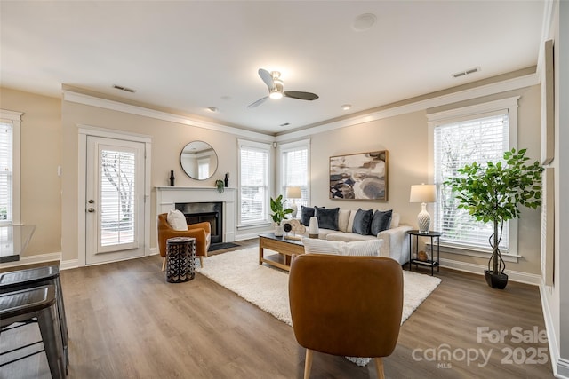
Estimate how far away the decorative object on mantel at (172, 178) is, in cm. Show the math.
Endpoints: (172, 169), (172, 186)
Physical size ≈ 34.4 cm
Size in the image = 186 − 169 = 17 px
Focal length ≈ 260 px
Depth = focal length × physical size ÷ size in the image = 260 × 34.4 ÷ 17 = 526.1 cm
